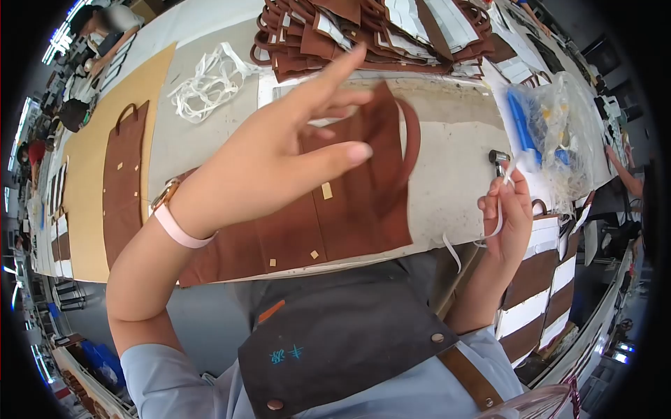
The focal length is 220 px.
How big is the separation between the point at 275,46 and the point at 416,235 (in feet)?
1.568

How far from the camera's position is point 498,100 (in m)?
0.377

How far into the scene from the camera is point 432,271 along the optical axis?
450mm

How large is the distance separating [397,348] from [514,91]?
0.662 meters

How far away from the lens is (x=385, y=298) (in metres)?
0.253

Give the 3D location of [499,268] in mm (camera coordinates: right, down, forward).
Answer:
(227, 71, 214)

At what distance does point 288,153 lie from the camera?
119 mm

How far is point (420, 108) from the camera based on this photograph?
382 mm

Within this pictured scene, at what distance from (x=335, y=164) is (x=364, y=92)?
0.257 ft

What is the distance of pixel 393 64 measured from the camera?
0.363 meters

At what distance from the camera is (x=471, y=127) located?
379 mm

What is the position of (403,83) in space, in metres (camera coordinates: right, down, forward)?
(0.161, -0.285, 0.384)

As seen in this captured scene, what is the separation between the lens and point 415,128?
175 millimetres

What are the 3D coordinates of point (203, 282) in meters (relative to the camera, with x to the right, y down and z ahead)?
(-0.247, 0.132, 0.354)

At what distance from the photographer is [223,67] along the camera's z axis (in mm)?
379
